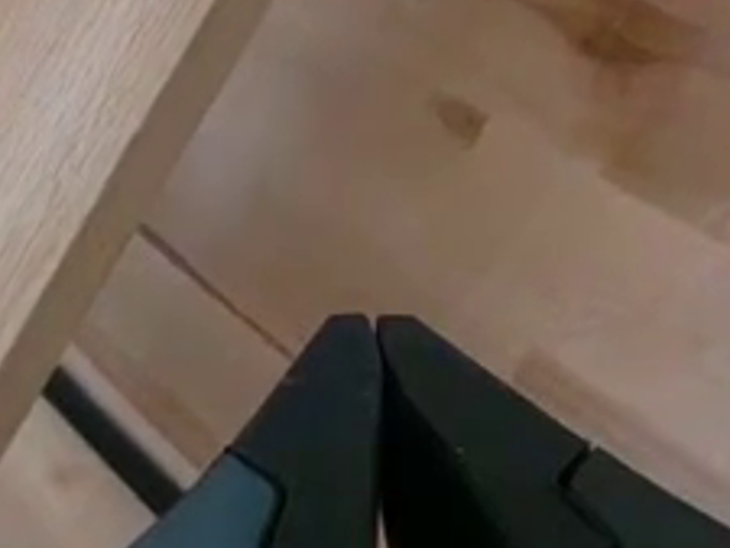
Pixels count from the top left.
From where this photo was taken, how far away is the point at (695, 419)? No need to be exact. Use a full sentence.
From the lens, the point at (695, 419) is about 0.25 meters away.

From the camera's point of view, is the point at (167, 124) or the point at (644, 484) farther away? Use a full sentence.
For the point at (644, 484) versus the point at (167, 124), the deeper object is the point at (167, 124).

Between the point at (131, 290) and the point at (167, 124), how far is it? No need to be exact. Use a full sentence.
The segment joining the point at (167, 124) and the point at (131, 290) has a length of 0.19 meters.

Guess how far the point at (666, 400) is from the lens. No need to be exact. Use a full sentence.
As far as I can tell, the point at (666, 400) is 0.25 meters from the camera.

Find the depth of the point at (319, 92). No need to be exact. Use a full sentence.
Measured from the camera, the point at (319, 92) is 0.32 meters away.

